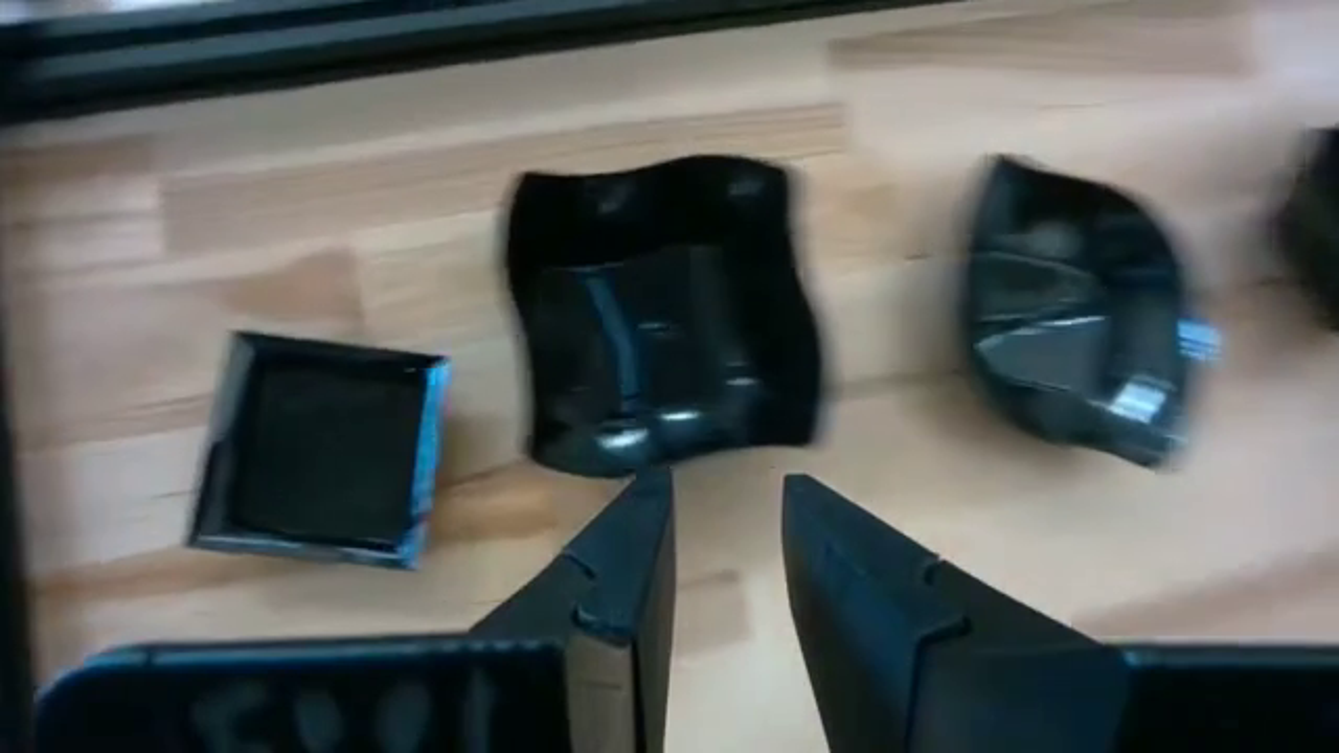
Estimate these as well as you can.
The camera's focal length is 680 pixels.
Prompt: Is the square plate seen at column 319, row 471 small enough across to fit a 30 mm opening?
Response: No.

